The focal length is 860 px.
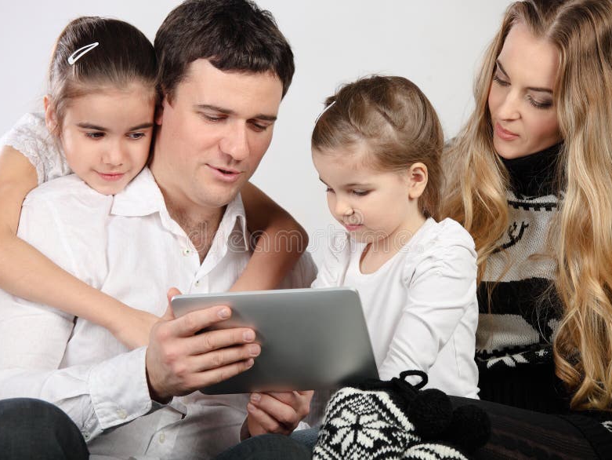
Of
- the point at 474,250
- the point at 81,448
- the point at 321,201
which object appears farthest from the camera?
the point at 321,201

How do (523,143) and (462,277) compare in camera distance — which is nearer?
(462,277)

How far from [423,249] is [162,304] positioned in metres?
0.73

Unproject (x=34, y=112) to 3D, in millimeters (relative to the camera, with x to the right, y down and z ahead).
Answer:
(-793, -343, 2526)

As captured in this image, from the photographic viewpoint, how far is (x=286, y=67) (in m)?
2.47

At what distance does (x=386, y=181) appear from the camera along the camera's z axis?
7.34 ft

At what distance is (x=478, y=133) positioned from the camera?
2686 millimetres

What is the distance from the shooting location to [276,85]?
242cm

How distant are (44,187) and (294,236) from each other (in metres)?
0.75

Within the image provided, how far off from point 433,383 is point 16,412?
1.05m

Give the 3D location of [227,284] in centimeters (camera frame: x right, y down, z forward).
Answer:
(-23, 16, 254)

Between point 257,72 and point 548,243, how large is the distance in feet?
3.23

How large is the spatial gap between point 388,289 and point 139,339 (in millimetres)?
652

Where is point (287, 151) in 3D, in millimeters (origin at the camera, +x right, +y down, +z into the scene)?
(-83, -346, 3830)

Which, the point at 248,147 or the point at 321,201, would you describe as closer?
the point at 248,147

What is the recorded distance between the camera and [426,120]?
230cm

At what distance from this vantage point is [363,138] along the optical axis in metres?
2.21

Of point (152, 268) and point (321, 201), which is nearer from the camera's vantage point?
point (152, 268)

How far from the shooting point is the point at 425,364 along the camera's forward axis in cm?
207

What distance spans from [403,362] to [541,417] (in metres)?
0.35

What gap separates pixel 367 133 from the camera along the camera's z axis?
2213 millimetres

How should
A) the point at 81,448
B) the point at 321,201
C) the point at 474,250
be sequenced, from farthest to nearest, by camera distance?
the point at 321,201 → the point at 474,250 → the point at 81,448

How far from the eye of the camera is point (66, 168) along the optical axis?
247cm
